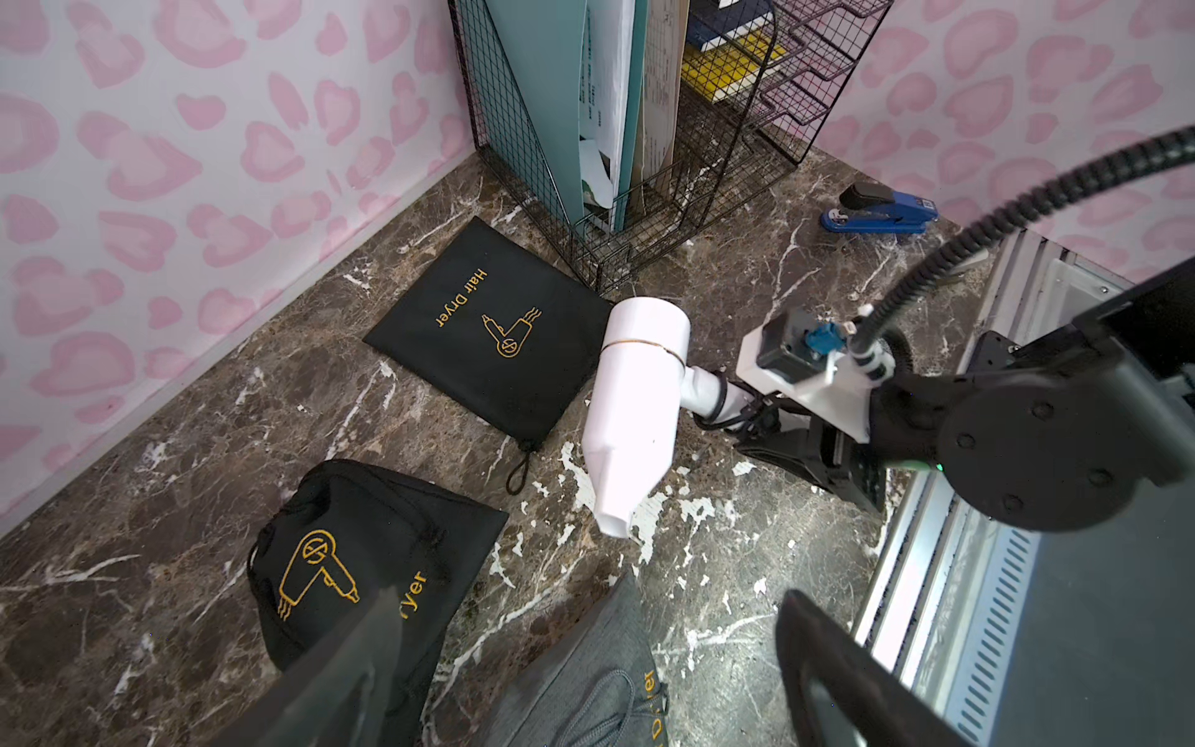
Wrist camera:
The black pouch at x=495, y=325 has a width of 24.3 centimeters.
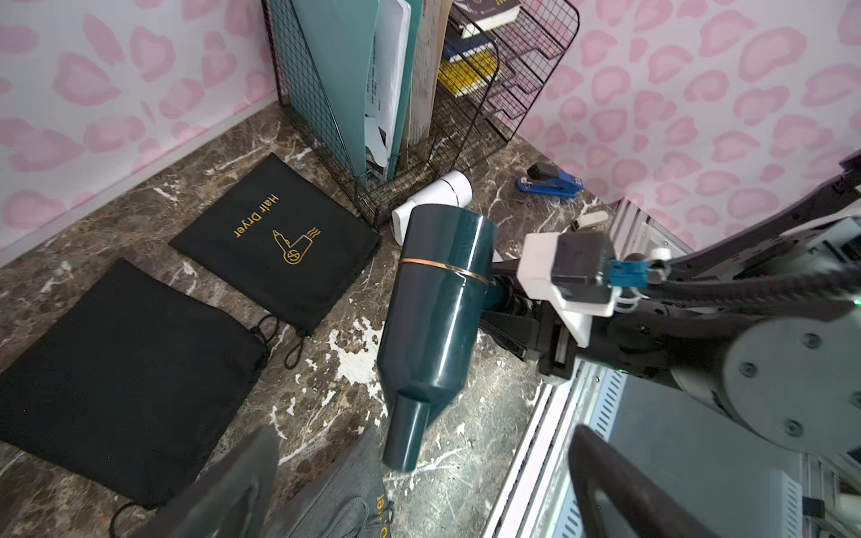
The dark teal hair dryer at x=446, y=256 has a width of 5.9 centimeters.
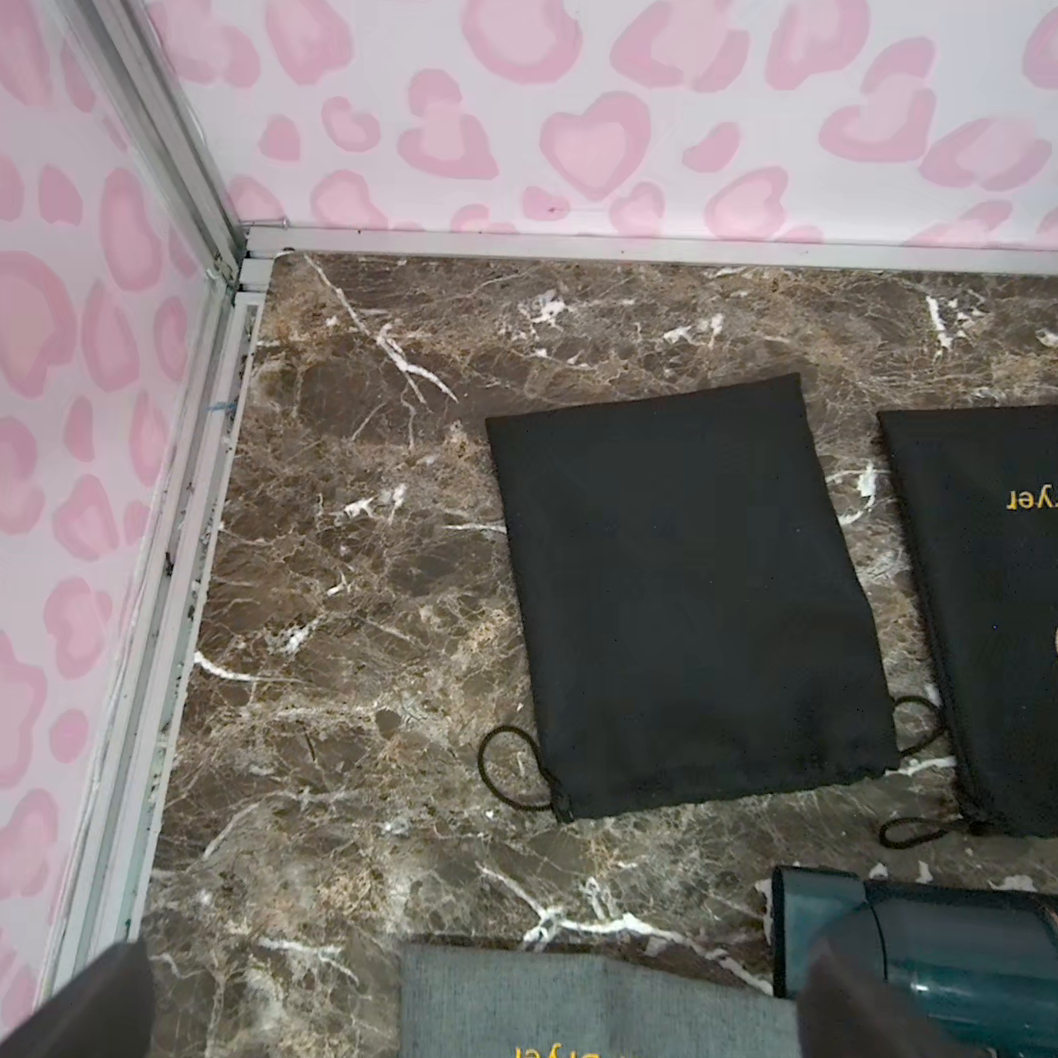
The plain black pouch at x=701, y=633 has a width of 20.1 centimeters.
